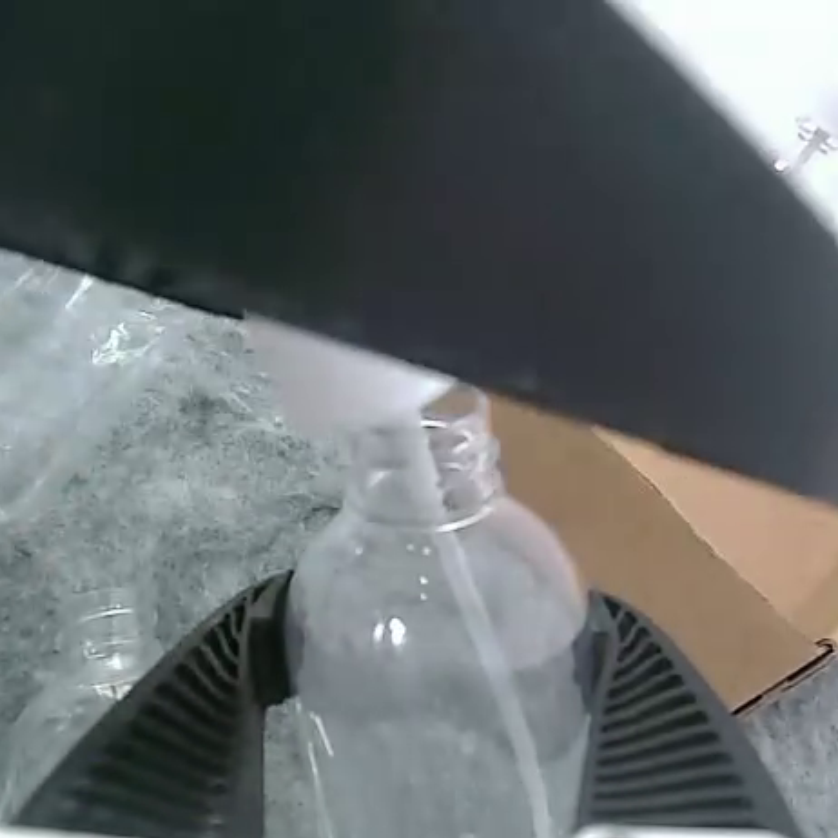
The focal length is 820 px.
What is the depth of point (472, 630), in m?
0.11
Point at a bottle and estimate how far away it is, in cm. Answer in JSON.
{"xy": [439, 639], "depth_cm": 10.8}
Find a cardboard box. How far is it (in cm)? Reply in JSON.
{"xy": [766, 552], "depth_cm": 29.5}
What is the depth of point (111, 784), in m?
0.08
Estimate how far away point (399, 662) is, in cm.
10.9
